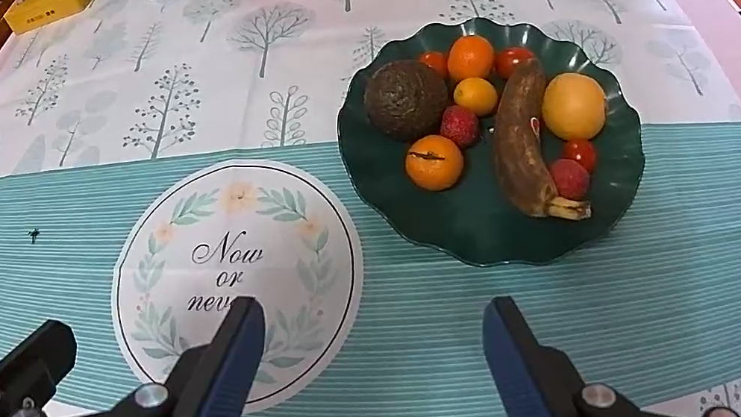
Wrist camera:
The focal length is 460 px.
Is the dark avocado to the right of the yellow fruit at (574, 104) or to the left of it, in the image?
Left
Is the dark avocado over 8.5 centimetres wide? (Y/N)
N
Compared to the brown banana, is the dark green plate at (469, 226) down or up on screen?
Down
